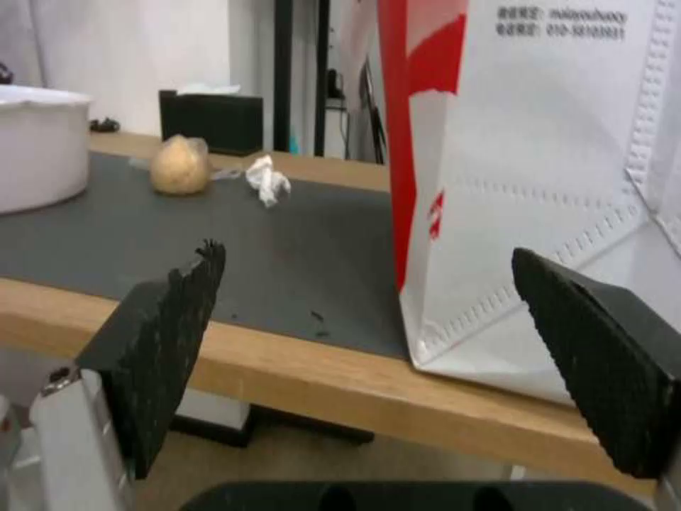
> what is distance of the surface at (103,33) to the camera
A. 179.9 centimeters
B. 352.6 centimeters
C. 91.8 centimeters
C
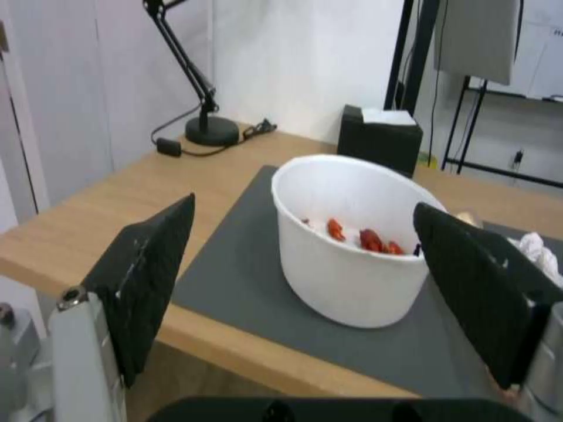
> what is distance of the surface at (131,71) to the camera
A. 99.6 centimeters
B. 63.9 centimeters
A
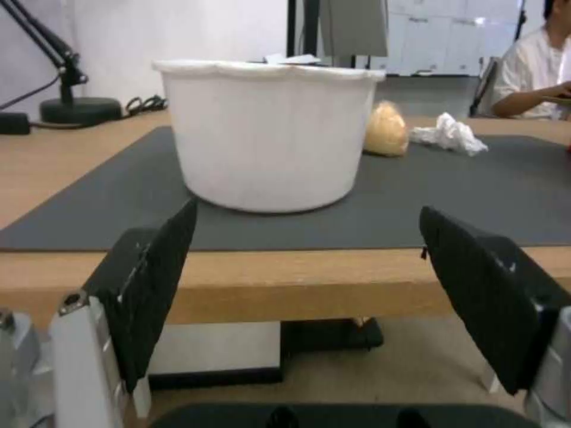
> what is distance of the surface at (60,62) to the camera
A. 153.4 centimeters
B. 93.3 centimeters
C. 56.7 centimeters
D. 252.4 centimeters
C
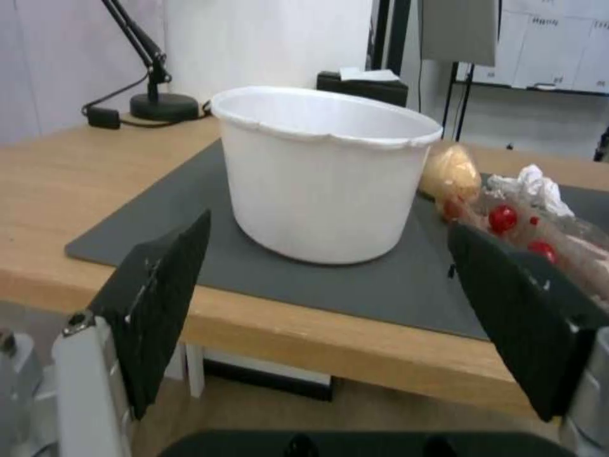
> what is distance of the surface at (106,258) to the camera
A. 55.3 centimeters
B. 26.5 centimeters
B
